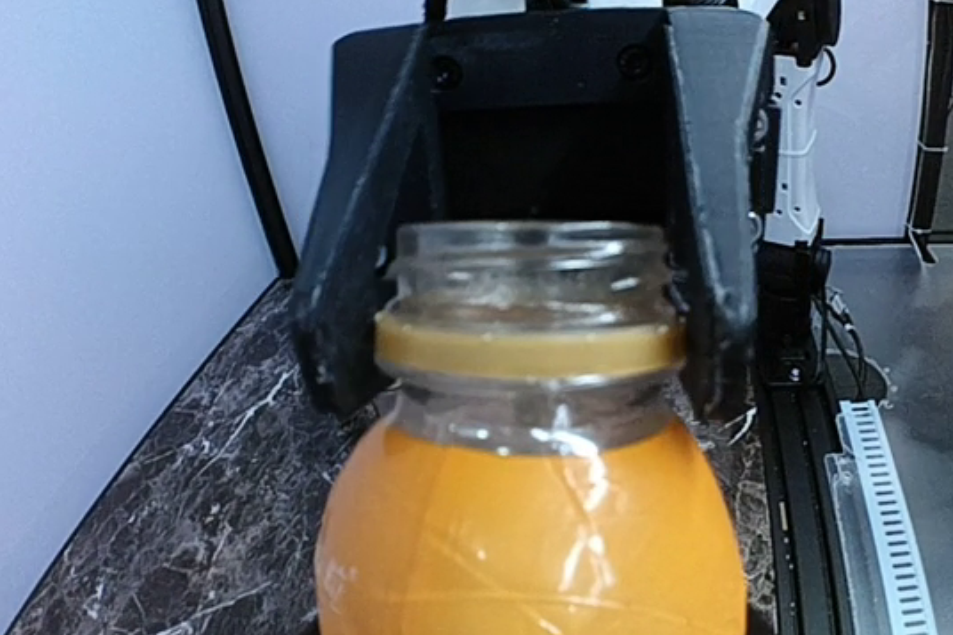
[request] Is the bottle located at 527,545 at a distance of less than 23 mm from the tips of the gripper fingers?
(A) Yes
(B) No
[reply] B
